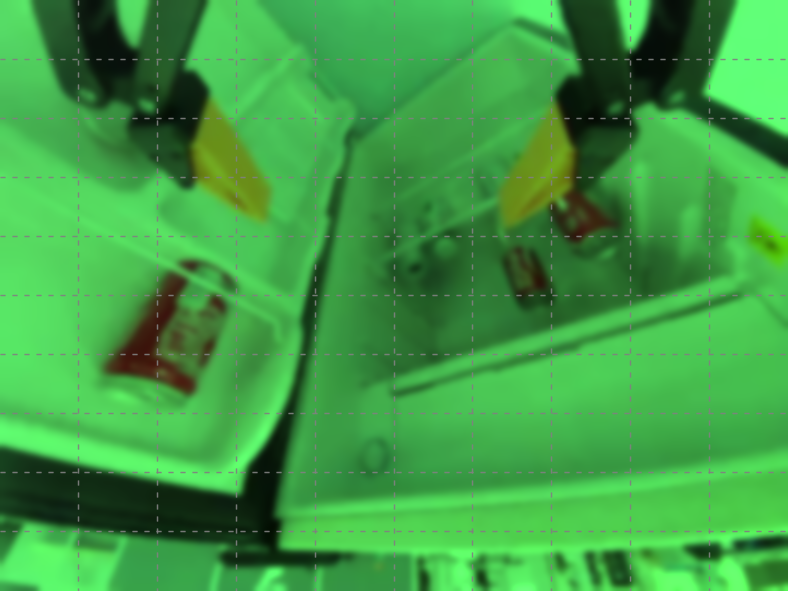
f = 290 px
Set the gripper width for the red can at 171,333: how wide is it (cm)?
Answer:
Around 5.4 centimetres
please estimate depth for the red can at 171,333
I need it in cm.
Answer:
Around 19.6 centimetres
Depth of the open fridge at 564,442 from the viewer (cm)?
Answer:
Around 22.9 centimetres
